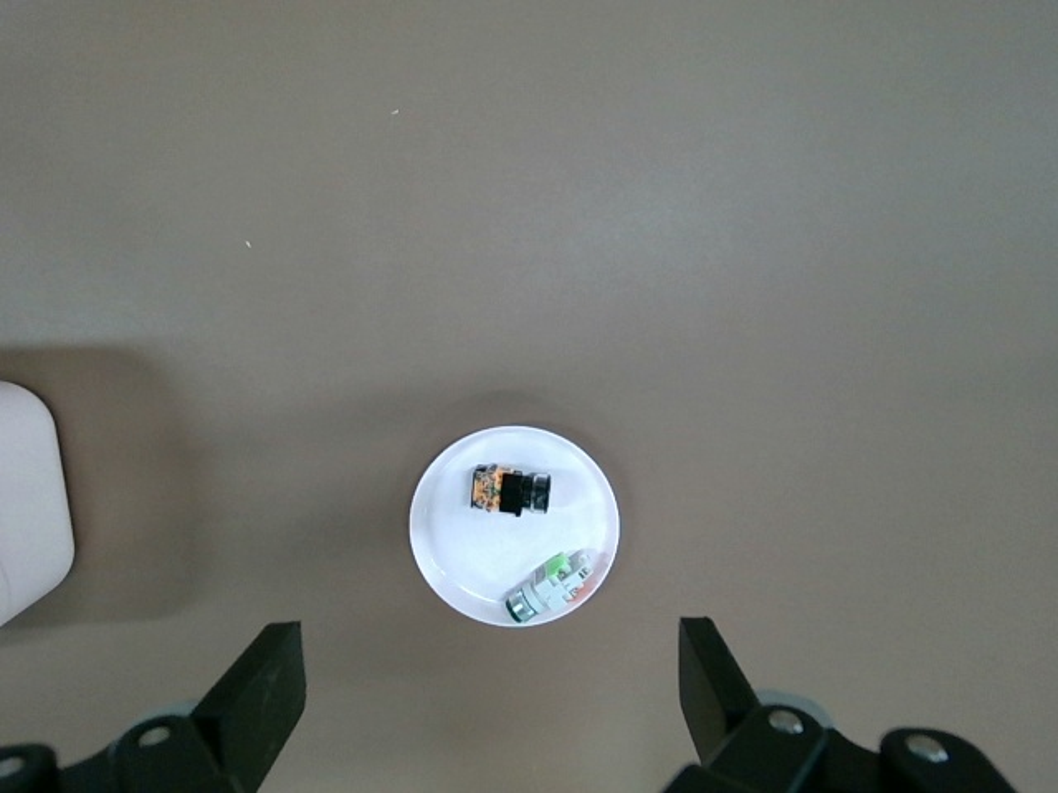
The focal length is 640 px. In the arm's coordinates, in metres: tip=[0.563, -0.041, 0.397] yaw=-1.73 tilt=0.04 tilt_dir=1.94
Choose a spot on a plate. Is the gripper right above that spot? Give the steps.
Plate: at (475, 554)
Going straight down, the gripper lands at: (531, 404)
Gap right in the picture ~ -0.053 m
Gap up in the picture ~ -0.136 m
Picture right, in the arm's axes = (cos(yaw), sin(yaw)) = (cos(-1.73), sin(-1.73)) = (-0.159, -0.987)
Picture up, in the arm's axes = (-sin(yaw), cos(yaw)) = (0.987, -0.159)
Move = gap right * picture right + gap up * picture up = -0.053 * (-0.159, -0.987) + (-0.136) * (0.987, -0.159) = (-0.126, 0.074) m
Goal = tip + move = (0.563, -0.041) + (-0.126, 0.074) = (0.437, 0.033) m
Length of the move = sqrt((-0.126)**2 + 0.074**2) = 0.146 m
Lined up (within 0.02 m)? 0.146 >= 0.02, so no
